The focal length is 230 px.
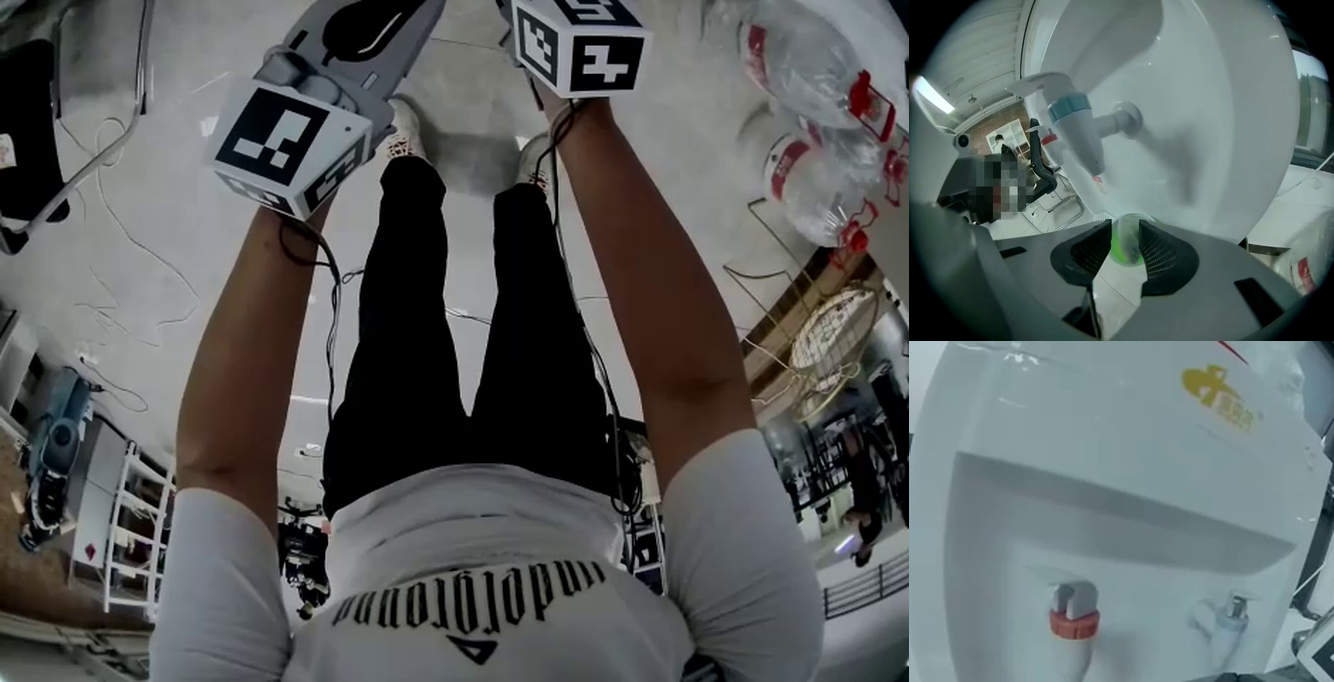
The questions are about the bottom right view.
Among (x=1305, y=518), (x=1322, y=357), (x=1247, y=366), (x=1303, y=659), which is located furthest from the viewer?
(x=1322, y=357)

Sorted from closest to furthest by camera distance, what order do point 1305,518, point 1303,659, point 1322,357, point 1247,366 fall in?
1. point 1303,659
2. point 1247,366
3. point 1305,518
4. point 1322,357

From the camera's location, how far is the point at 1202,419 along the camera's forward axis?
13.1 centimetres

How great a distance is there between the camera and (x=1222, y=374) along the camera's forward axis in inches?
5.15

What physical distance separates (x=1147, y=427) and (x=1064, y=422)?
40 mm

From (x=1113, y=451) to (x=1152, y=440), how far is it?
0.021 m

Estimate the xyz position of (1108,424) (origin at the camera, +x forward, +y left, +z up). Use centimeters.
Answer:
(12.2, 0.8, 4.2)

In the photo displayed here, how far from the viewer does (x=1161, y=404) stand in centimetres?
12.5

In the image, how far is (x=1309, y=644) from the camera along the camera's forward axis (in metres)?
0.087

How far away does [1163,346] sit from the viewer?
0.404 ft

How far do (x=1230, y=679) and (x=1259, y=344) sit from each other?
29.5 centimetres

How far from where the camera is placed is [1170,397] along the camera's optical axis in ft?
0.415

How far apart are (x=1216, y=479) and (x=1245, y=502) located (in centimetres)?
3.0

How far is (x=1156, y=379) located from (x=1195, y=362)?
27mm

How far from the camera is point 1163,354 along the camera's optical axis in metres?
0.124

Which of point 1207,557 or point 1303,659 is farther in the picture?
point 1207,557

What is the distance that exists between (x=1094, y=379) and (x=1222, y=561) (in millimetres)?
151

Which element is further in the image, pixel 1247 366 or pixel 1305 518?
pixel 1305 518

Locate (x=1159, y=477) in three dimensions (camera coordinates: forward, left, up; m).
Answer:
(0.130, -0.020, 0.018)

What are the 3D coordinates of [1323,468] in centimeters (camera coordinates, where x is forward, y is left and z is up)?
(16.5, -17.8, 5.1)

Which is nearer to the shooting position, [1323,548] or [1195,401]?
[1195,401]

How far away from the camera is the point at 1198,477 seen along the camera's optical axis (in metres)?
0.135

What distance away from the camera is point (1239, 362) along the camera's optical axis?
0.132 m
